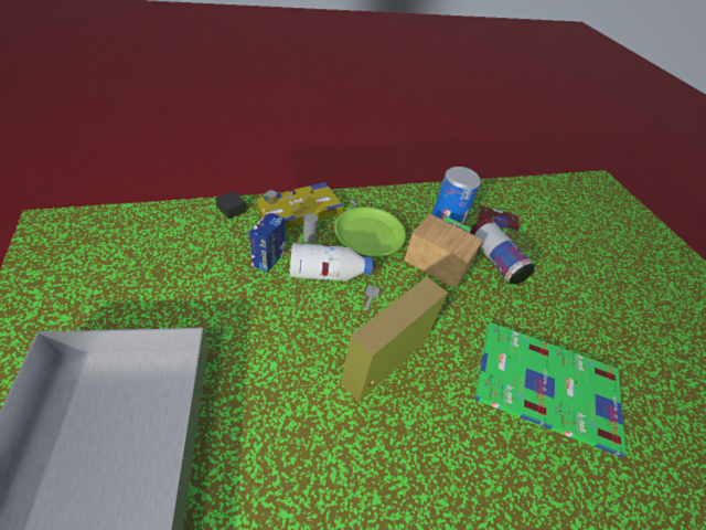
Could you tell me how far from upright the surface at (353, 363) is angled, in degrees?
Roughly 0°.
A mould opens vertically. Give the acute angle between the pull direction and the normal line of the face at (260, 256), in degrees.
Roughly 90°.
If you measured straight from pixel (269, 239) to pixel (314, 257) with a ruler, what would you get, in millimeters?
Roughly 78 mm.
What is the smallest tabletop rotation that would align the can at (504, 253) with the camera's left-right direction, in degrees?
Roughly 66°.
